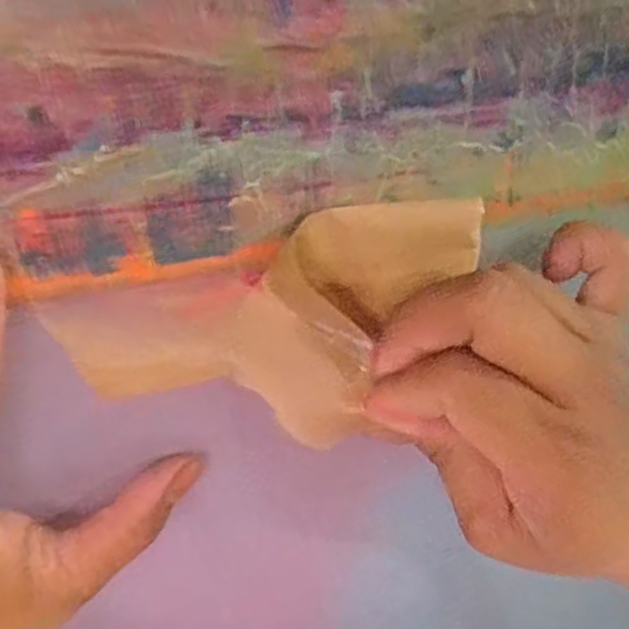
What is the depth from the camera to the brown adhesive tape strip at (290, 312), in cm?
19.0
